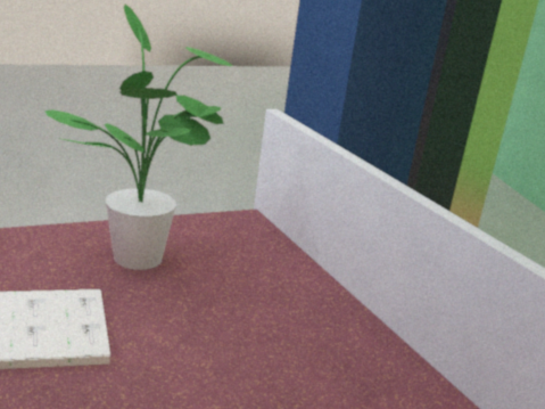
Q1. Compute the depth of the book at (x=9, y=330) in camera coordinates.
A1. 827 mm

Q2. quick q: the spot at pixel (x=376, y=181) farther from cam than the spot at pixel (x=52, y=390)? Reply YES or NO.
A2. YES

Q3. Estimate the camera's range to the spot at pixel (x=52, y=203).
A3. 2781 mm

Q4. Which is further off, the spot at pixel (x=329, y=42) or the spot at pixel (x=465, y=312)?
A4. the spot at pixel (x=329, y=42)

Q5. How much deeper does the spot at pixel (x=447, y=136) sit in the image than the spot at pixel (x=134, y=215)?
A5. 714 mm

